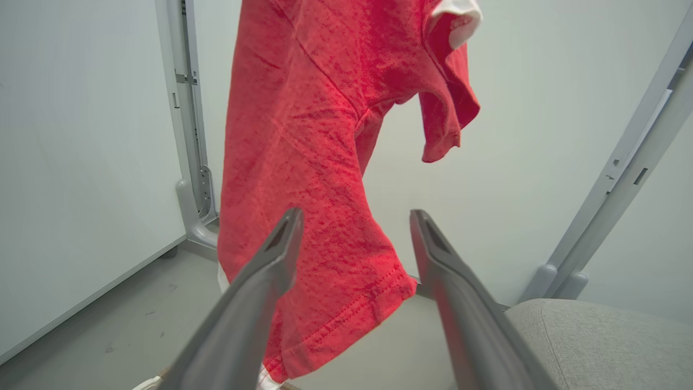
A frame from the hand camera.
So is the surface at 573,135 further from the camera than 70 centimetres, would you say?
No.

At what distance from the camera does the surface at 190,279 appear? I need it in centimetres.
72

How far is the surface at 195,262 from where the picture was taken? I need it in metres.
0.77

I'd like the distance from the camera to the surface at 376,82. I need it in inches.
6

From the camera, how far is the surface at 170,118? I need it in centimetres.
61

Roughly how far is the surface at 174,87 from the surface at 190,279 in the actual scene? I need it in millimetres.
495

